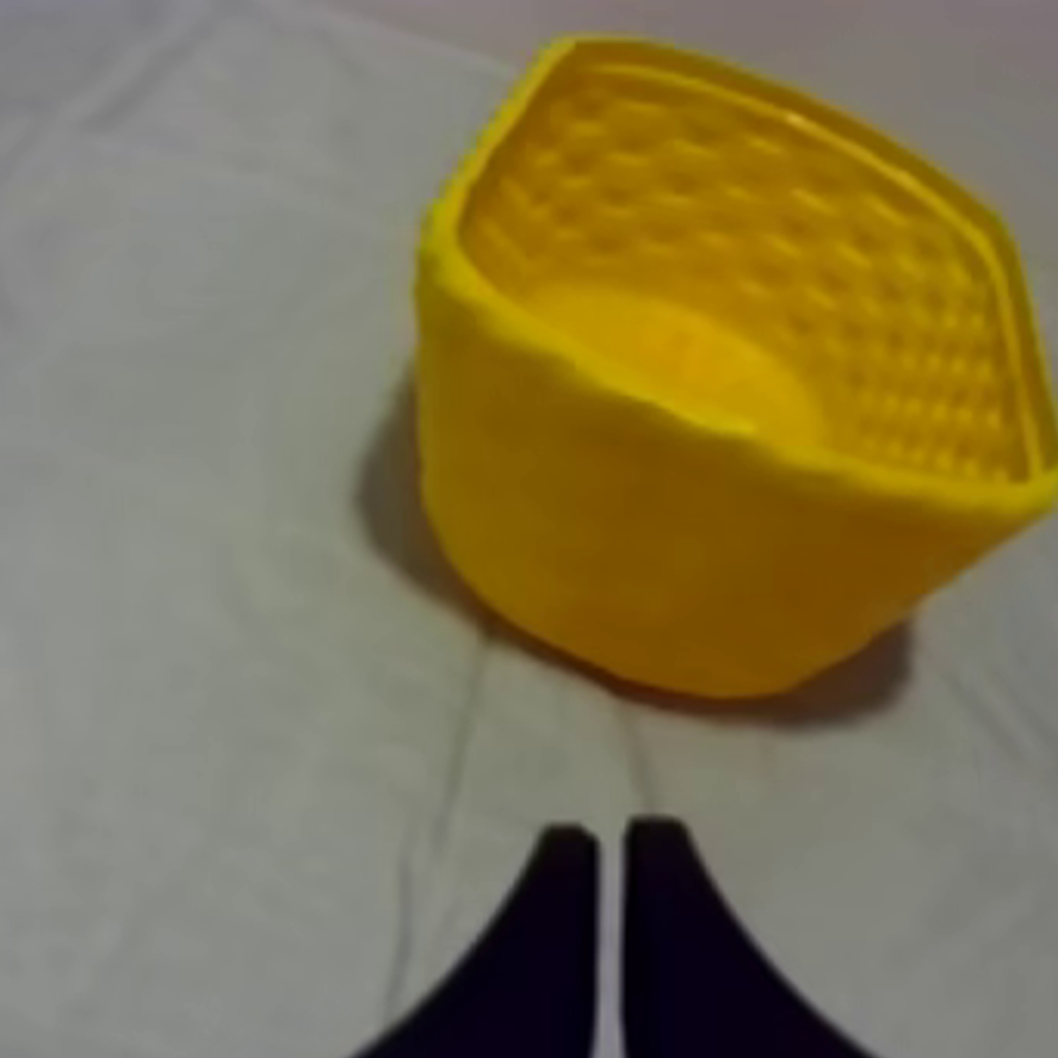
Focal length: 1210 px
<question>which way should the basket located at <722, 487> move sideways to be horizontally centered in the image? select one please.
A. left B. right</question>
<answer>A.</answer>
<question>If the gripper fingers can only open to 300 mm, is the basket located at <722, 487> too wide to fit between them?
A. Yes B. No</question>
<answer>B.</answer>
